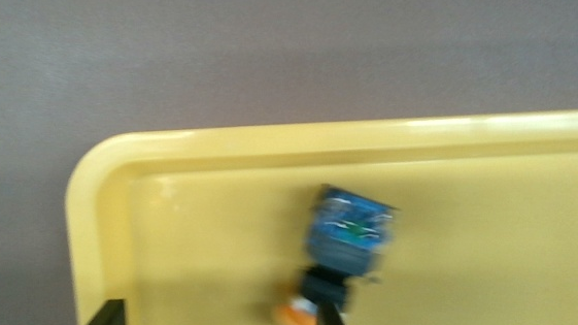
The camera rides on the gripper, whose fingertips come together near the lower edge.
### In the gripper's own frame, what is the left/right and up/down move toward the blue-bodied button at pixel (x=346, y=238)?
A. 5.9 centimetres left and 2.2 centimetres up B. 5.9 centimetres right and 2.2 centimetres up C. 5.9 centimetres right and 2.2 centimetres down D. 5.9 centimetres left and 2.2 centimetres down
B. 5.9 centimetres right and 2.2 centimetres up

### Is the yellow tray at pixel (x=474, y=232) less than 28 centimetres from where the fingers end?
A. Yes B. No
A. Yes

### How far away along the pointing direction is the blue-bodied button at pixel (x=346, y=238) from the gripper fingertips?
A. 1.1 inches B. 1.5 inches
B. 1.5 inches

